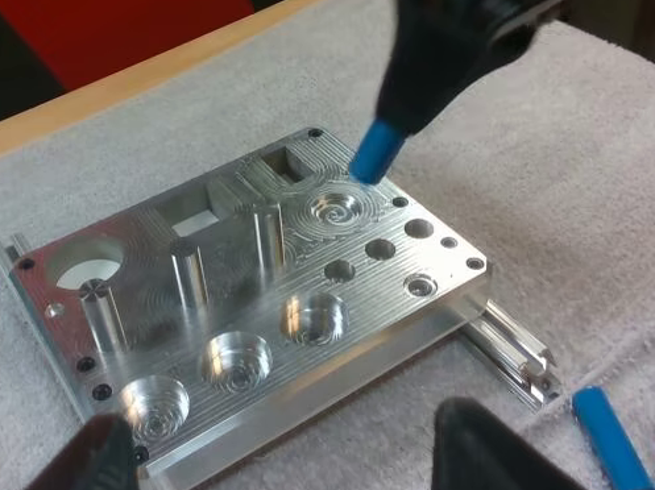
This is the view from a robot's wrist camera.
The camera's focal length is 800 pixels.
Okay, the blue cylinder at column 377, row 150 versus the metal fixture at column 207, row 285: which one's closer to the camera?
The blue cylinder.
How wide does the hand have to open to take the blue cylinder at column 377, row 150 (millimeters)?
14 millimeters.
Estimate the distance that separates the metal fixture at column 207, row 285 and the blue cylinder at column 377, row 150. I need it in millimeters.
186 millimeters.
